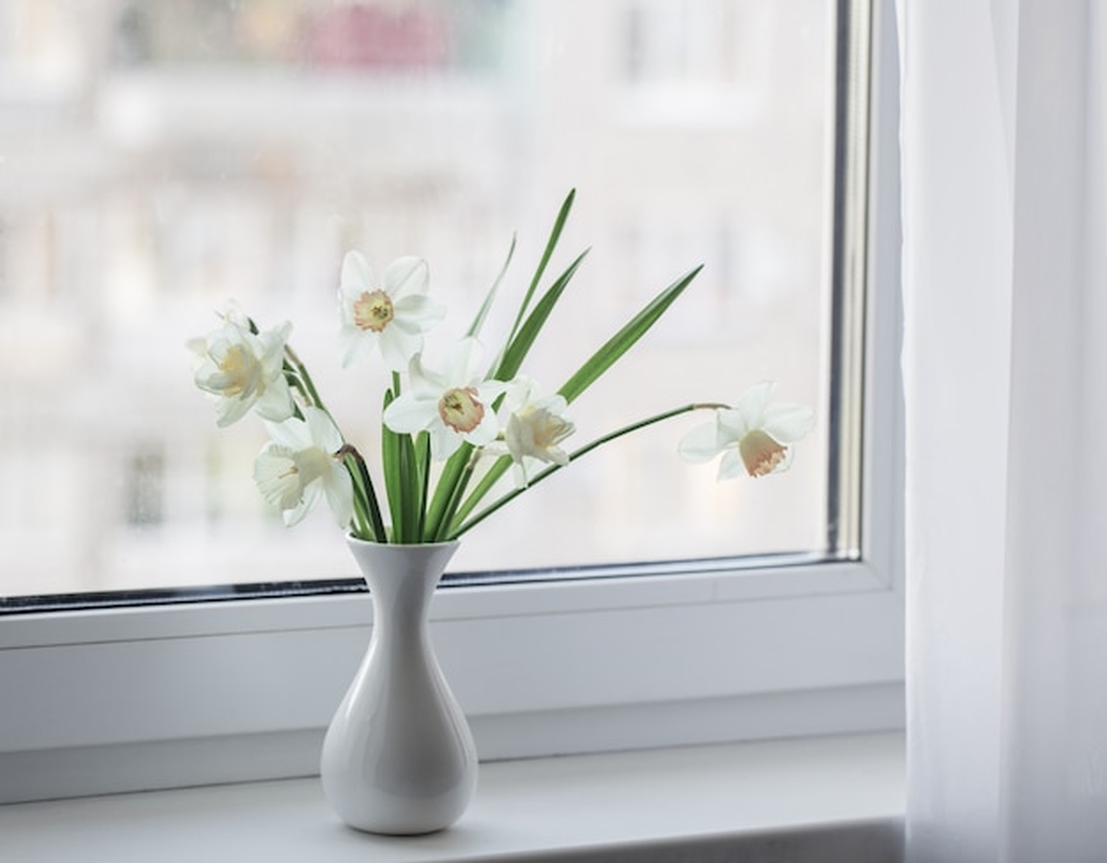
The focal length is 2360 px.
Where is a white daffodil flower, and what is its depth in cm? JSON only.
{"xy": [750, 435], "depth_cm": 131.3}
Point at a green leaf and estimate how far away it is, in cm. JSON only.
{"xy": [543, 260], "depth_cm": 134.1}
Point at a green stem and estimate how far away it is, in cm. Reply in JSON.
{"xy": [580, 455], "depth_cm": 140.1}
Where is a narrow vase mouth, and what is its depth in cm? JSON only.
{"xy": [402, 545], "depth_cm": 132.4}
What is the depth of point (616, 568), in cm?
154.9
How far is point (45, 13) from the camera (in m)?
1.408
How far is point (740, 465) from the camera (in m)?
1.337
